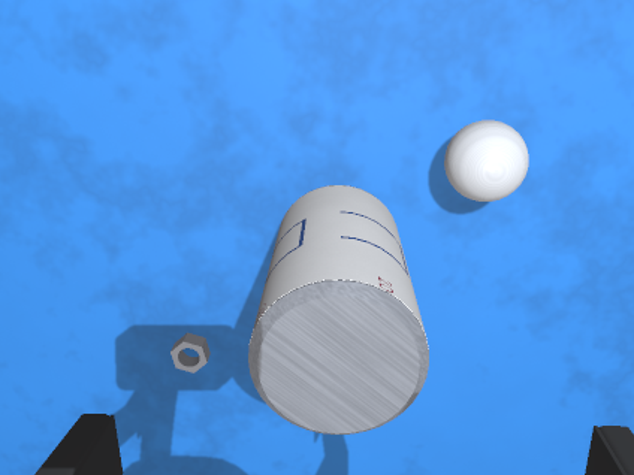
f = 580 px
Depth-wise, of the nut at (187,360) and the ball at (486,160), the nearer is the ball.
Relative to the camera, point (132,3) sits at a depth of 277 millimetres.
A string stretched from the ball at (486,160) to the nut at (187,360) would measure 208 millimetres.
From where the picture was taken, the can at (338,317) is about 199 millimetres away.
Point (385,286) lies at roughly 203 millimetres from the camera.
